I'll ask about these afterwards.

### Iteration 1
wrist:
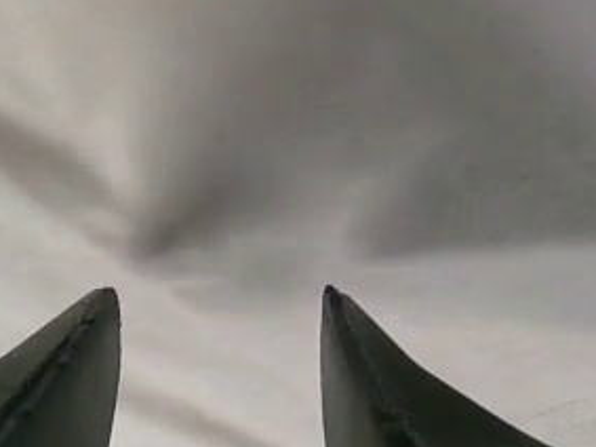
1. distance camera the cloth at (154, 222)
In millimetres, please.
approximately 154 mm
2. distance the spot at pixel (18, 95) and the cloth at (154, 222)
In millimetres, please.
approximately 36 mm
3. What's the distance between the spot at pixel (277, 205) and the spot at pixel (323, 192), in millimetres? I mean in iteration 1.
approximately 9 mm
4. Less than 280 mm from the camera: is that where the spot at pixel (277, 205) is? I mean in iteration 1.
yes

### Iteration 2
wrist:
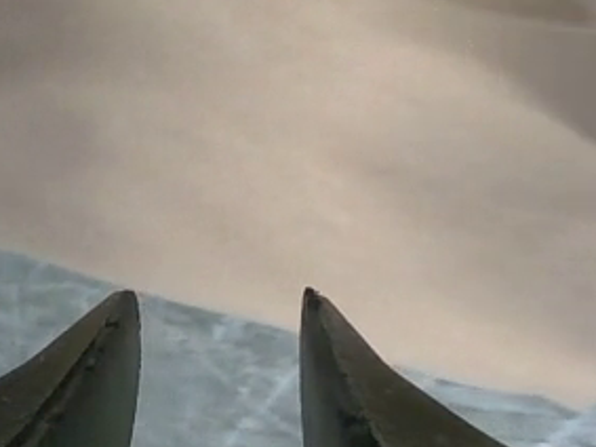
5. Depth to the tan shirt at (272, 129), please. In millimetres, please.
approximately 219 mm

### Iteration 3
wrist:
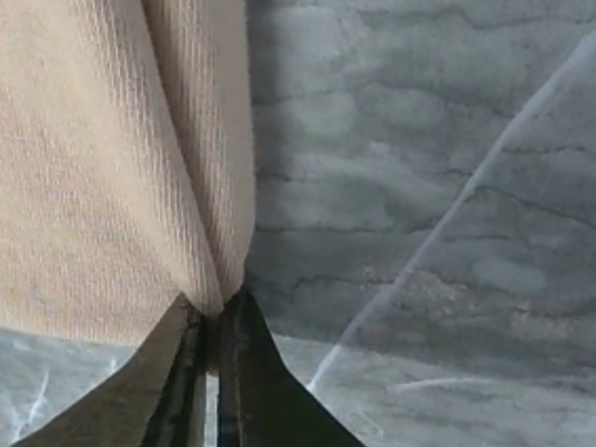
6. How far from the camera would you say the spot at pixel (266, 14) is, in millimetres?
approximately 105 mm

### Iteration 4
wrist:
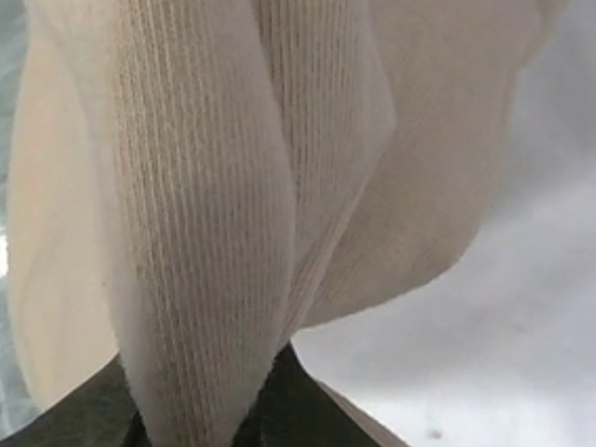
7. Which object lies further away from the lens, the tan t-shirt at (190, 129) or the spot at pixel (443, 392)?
the spot at pixel (443, 392)
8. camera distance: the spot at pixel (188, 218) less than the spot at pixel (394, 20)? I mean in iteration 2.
no
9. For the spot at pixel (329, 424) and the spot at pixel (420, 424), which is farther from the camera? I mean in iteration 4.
the spot at pixel (420, 424)
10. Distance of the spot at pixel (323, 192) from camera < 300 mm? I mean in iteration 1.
yes
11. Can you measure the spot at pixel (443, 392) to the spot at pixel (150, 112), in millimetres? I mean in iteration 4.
approximately 240 mm
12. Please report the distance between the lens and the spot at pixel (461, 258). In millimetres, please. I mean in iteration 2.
approximately 214 mm
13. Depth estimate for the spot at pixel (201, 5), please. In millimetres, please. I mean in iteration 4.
approximately 82 mm
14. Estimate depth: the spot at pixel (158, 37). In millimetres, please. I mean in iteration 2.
approximately 217 mm
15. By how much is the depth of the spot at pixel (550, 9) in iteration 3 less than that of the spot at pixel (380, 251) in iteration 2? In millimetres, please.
130 mm
